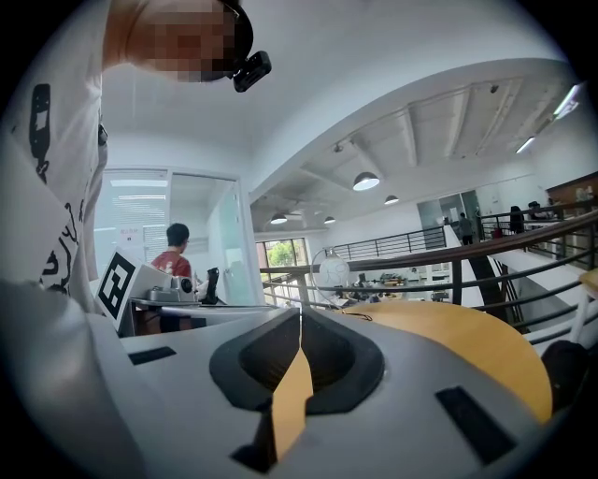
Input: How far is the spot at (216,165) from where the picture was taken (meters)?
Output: 1.663 meters
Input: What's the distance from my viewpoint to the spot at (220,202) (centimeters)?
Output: 226.6 centimeters
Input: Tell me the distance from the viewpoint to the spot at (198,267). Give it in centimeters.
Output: 250.8 centimeters
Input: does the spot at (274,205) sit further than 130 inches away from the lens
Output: Yes
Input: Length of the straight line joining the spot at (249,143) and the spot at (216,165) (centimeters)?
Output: 74.6 centimeters
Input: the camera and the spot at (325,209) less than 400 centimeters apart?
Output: No
